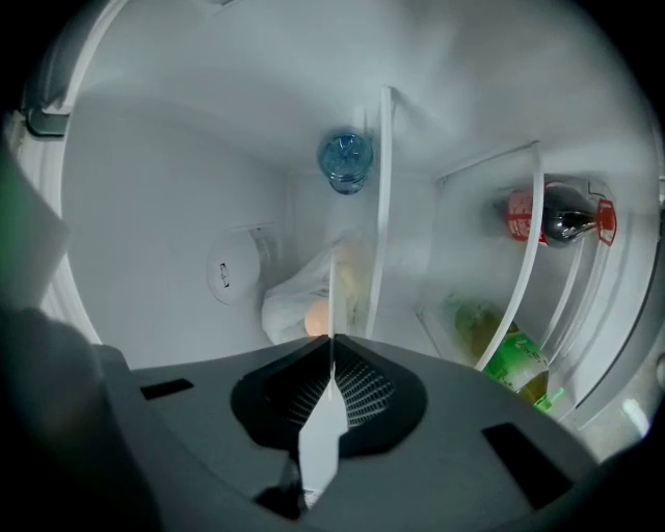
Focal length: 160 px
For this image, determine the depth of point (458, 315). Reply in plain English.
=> Close to 339 millimetres.
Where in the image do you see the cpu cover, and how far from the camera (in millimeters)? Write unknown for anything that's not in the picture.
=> unknown
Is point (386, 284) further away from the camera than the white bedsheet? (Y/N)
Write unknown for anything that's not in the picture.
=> unknown
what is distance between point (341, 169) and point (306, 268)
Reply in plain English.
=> Best guess: 227 millimetres.
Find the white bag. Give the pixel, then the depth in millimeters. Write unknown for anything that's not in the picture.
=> (295, 302), 288 millimetres
